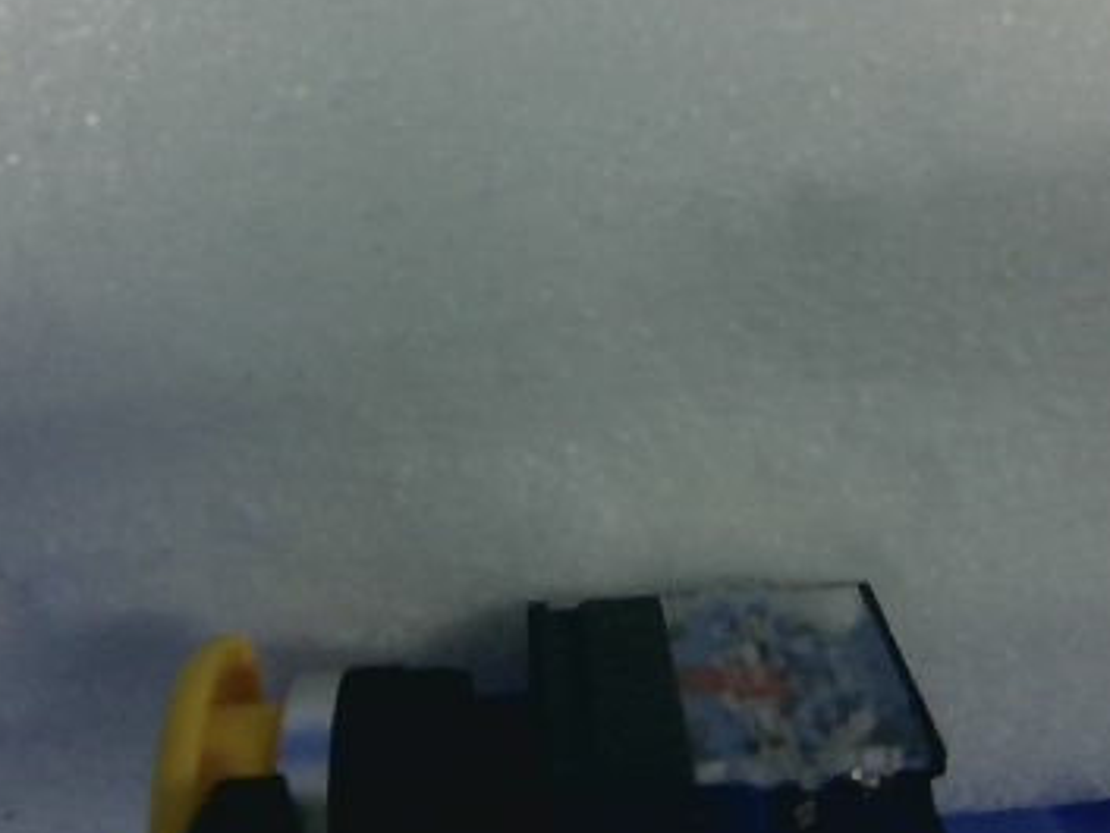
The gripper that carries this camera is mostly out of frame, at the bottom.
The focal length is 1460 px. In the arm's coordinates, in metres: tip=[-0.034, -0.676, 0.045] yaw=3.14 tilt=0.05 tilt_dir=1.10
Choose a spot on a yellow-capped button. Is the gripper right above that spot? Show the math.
Yellow-capped button: pixel (605, 796)
Going straight down, the gripper lands at: (726, 804)
Offset right in the picture ≈ -0.012 m
Offset up in the picture ≈ 0.012 m
Picture right, in the arm's axes = (cos(yaw), sin(yaw)) = (cos(3.14), sin(3.14)) = (-1.000, 0.002)
Picture up, in the arm's axes = (-sin(yaw), cos(yaw)) = (-0.002, -1.000)
Move = offset right · picture right + offset up · picture up = -0.012 · (-1.000, 0.002) + 0.012 · (-0.002, -1.000) = (0.012, -0.012) m
Target = tip + move = (-0.034, -0.676) + (0.012, -0.012) = (-0.022, -0.688) m
Distance to move = √(0.012² + (-0.012)²) = 0.017 m
Lined up (within 0.02 m)? 0.017 < 0.02, so yes
